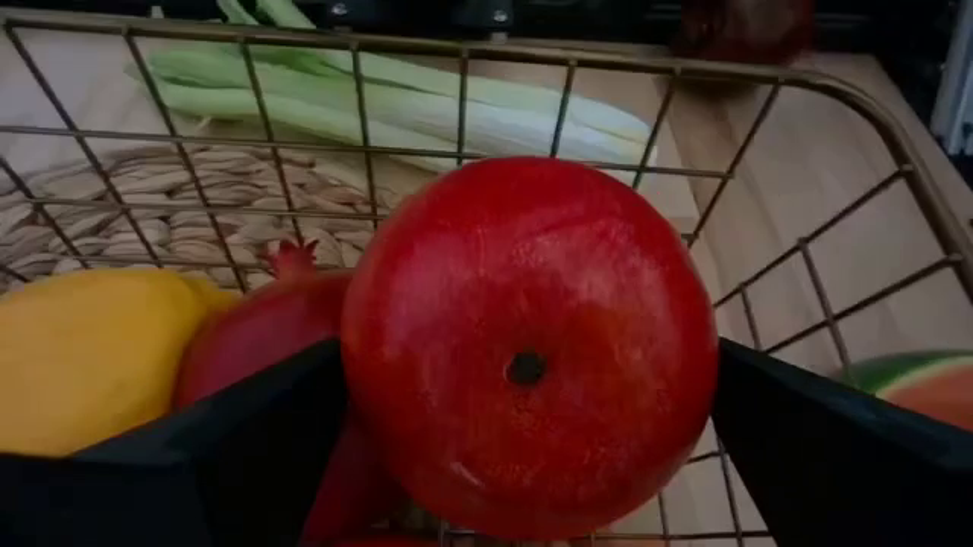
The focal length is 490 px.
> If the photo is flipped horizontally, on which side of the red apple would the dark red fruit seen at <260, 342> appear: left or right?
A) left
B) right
B) right
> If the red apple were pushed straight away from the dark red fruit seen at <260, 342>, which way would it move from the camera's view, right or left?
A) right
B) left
A) right
